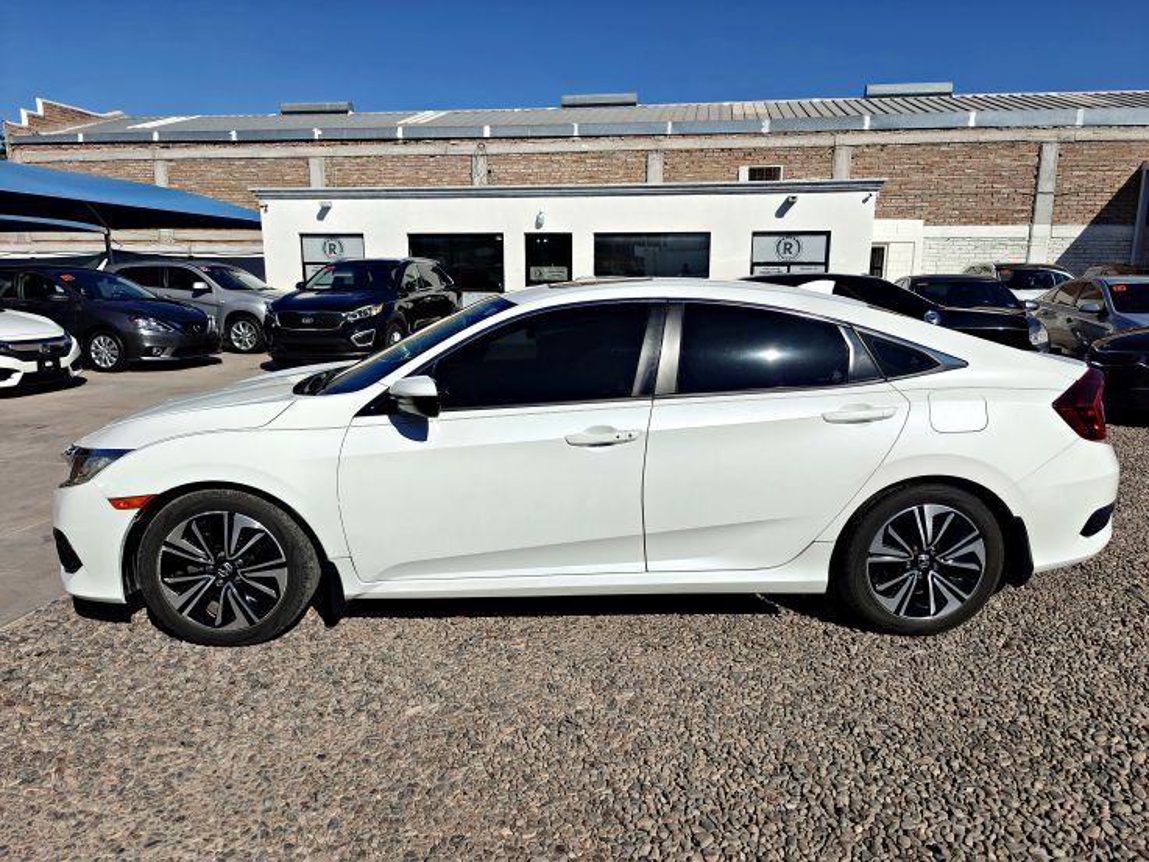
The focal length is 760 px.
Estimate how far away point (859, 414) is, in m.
2.796
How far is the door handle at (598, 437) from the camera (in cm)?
283.6
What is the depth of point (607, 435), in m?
2.811
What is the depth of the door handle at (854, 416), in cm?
282.1
